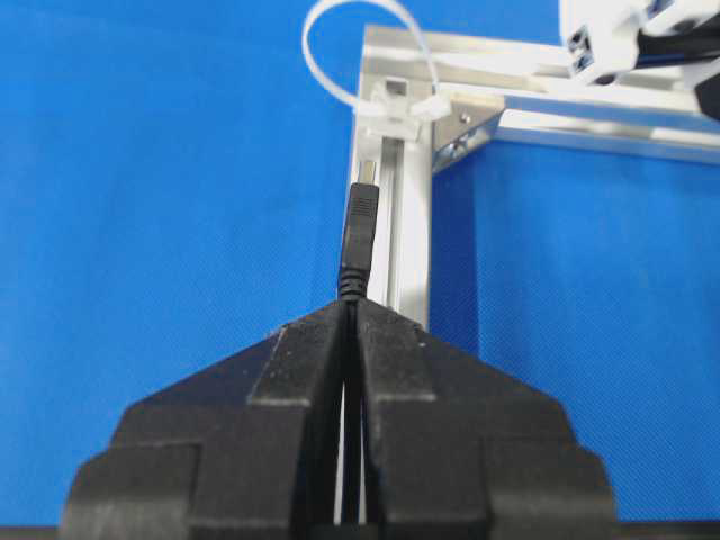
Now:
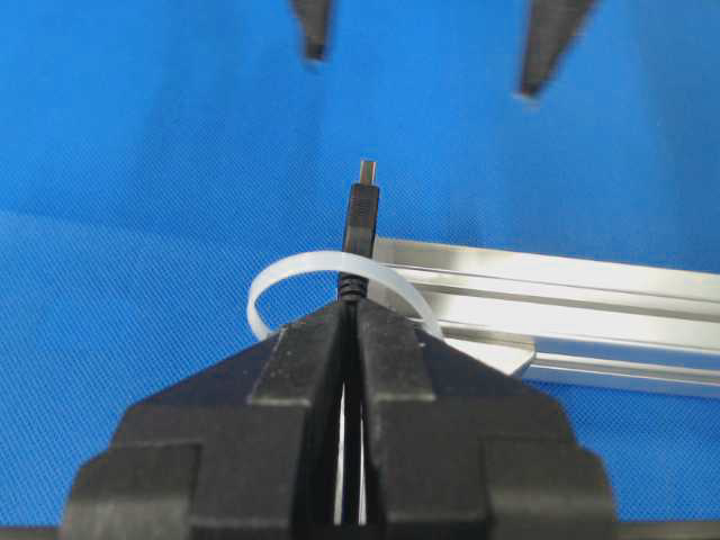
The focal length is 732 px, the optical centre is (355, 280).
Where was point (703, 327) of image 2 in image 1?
[631, 91]
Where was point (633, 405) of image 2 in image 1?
[581, 160]
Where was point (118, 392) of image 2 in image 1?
[201, 140]
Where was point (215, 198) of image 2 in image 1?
[264, 15]
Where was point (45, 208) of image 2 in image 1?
[135, 19]
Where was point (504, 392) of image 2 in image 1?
on the gripper
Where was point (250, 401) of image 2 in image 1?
on the gripper
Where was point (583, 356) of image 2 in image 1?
[542, 114]
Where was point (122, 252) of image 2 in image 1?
[195, 50]
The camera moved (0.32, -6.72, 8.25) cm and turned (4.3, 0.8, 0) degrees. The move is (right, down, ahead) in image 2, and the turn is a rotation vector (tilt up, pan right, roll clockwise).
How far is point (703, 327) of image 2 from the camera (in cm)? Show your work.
Same point in image 1: (631, 91)
Lens distortion: small
Corrected for the turn = (631, 91) rotated by (-4.3, -0.8, 0) degrees = (615, 149)
Parallax in y = 149 − 327 = -178 px
Pixels from centre = 149 − 280 = -131 px
Depth = (focal length × move down − pixels from centre × move ahead) ÷ parallax = (732 × (-6.72) − (-131) × 8.25) ÷ (-178) = (-4919.04 − (-1080.75)) ÷ (-178) = -3838.29 ÷ (-178) = 21.6 cm
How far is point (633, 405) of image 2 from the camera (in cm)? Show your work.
Same point in image 1: (581, 160)
Lens distortion: small
Corrected for the turn = (581, 160) rotated by (-4.3, -0.8, 0) degrees = (568, 216)
Parallax in y = 216 − 405 = -189 px
Pixels from centre = 216 − 280 = -64 px
Depth = (focal length × move down − pixels from centre × move ahead) ÷ parallax = (732 × (-6.72) − (-64) × 8.25) ÷ (-189) = (-4919.04 − (-528)) ÷ (-189) = -4391.04 ÷ (-189) = 23.2 cm
